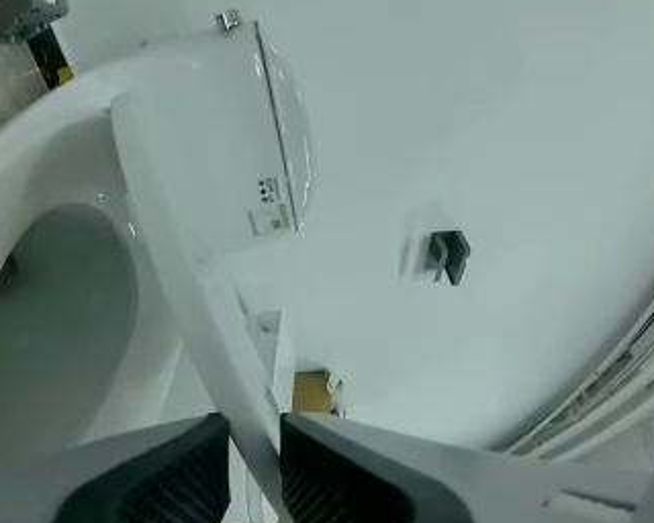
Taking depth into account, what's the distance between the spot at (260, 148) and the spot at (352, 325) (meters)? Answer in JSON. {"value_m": 1.030}
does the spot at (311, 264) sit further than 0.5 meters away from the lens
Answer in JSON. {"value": true}
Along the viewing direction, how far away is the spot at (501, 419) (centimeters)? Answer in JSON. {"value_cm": 252.2}
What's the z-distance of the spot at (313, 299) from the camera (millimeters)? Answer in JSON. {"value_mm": 1230}
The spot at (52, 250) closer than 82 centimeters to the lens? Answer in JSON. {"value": true}
